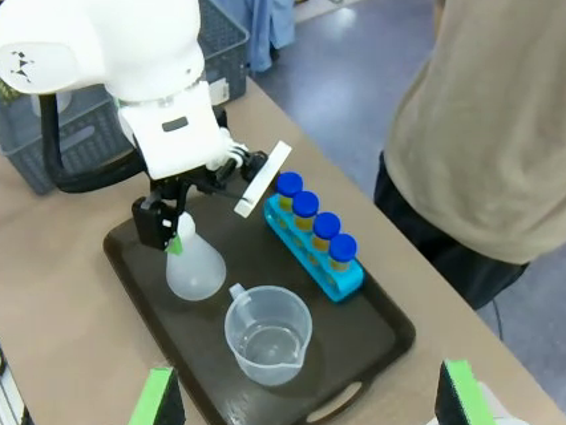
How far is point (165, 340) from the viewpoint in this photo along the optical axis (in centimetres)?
61.0

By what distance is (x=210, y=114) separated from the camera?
0.40 m

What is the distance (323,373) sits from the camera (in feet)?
1.95

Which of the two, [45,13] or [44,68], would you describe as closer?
[45,13]

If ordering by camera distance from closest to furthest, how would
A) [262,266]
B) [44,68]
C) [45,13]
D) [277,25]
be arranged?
[45,13], [44,68], [262,266], [277,25]

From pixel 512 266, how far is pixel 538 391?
0.24 m

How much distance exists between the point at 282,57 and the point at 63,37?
2109 millimetres

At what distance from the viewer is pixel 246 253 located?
0.69m

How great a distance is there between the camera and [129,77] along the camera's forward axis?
348 mm

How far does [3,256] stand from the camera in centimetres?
69.9

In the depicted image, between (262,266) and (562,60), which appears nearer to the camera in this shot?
(562,60)

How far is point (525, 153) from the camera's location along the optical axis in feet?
1.80

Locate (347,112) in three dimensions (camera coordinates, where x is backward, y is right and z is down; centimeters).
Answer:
(-211.2, 28.4, -44.9)

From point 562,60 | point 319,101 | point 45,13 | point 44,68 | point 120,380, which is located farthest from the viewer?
point 319,101

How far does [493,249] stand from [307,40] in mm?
1955

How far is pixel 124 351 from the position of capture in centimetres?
61.7

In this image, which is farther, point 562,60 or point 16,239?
point 16,239

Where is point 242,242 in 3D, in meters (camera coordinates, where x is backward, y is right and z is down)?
(-0.701, -0.059, 0.043)

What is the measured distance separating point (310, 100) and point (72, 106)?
1.43m

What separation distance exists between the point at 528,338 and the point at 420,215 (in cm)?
105.6

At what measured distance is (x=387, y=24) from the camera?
248.9 centimetres

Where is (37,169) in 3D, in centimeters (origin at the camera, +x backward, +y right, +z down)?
(-71.0, -39.5, -7.3)

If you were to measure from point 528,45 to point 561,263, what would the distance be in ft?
4.92
